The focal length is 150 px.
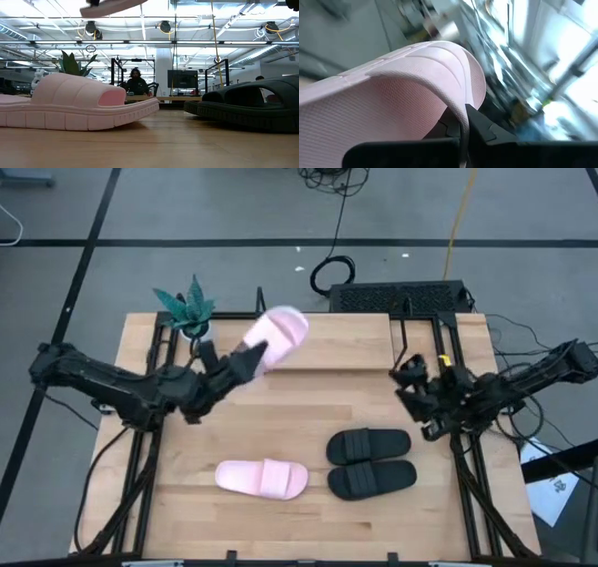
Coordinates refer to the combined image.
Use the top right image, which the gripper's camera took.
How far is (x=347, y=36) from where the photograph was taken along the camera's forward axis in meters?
2.26

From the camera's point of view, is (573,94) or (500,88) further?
(500,88)

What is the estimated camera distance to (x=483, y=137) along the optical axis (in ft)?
0.20

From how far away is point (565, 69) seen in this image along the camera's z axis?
2.96 m

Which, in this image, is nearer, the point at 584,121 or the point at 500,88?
the point at 584,121

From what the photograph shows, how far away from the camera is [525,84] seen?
4284mm

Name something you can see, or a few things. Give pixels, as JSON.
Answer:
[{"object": "pink strap", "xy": [416, 93]}]

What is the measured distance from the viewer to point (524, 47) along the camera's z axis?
12.158 ft

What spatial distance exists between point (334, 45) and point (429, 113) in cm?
236.0

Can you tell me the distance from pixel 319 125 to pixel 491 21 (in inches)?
188.84

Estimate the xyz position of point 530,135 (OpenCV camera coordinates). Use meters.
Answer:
(2.076, 1.282, 3.833)

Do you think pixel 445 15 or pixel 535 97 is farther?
pixel 445 15

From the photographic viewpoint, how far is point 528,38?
3.45 meters

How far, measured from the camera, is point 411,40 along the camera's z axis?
5.21 m

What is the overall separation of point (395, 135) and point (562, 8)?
127.96 inches

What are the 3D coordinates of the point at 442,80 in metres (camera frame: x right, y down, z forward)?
(-0.004, -0.003, 0.086)

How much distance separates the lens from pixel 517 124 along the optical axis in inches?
162.08

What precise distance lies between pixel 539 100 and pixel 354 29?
179.15 inches
